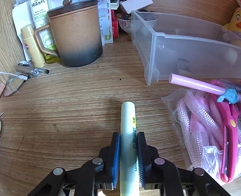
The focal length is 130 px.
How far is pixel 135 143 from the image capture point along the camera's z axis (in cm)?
10.6

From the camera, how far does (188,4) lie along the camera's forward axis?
0.288m

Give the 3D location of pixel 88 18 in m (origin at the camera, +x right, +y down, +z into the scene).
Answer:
(-0.051, -0.123, 0.170)

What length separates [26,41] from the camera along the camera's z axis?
0.623 feet

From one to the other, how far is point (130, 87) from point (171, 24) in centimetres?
20.5

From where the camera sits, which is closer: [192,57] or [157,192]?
[157,192]

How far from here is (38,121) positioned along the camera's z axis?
0.149 metres

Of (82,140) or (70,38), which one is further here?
(70,38)

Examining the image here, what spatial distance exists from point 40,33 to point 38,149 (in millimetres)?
201

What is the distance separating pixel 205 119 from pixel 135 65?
148mm

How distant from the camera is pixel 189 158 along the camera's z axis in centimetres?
10.3

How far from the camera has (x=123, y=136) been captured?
0.363 feet

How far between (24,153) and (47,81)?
132 millimetres

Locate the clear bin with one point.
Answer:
(192, 51)

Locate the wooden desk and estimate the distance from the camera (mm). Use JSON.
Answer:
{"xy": [65, 111], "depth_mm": 159}

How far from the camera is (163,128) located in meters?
0.134

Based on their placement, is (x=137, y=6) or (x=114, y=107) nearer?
(x=114, y=107)

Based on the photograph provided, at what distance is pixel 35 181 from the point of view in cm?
9.6

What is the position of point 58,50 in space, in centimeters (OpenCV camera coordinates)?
(-11.5, -8.7, 20.7)
